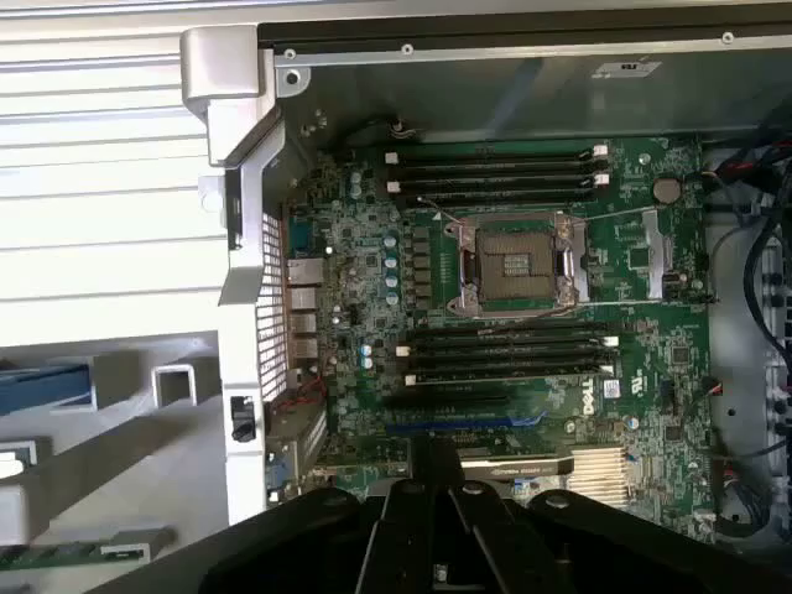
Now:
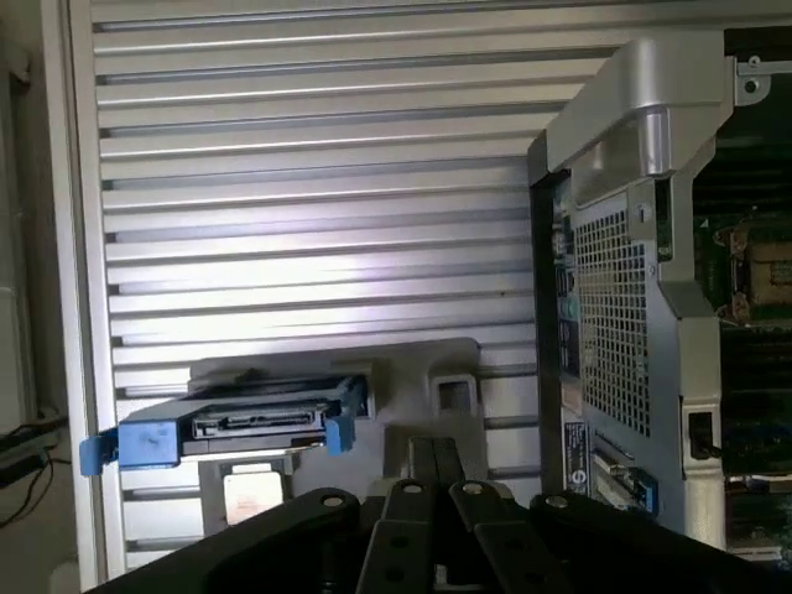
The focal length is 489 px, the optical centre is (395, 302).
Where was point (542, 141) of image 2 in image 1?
hidden
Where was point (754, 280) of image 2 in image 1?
[484, 272]
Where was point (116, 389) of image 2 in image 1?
out of view
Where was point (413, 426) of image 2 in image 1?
[161, 415]
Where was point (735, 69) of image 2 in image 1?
[273, 62]
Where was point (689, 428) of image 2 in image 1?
[231, 411]
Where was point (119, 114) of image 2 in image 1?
out of view
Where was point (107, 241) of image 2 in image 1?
out of view
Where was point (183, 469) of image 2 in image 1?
out of view
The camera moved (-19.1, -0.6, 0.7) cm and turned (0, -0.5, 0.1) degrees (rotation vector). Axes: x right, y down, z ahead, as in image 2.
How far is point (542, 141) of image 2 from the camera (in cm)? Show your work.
In image 1: hidden, so can't triangulate
Estimated depth ~ 31.8 cm
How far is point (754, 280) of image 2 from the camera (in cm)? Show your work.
In image 1: (484, 272)
Lens distortion: small
With the camera's turn undone = (484, 272) rotated by (0, 0.5, -0.1) degrees = (488, 272)
Parallax in x = 488 - 754 = -266 px
Pixels from centre = 488 - 395 = 93 px
Depth = (focal length * move right - pixels from centre * move ahead) / parallax = (489 * (-19.1) - 93 * 0.7) / (-266) = (-9339.9 - 65.1) / (-266) = -9405 / (-266) = 35.4 cm
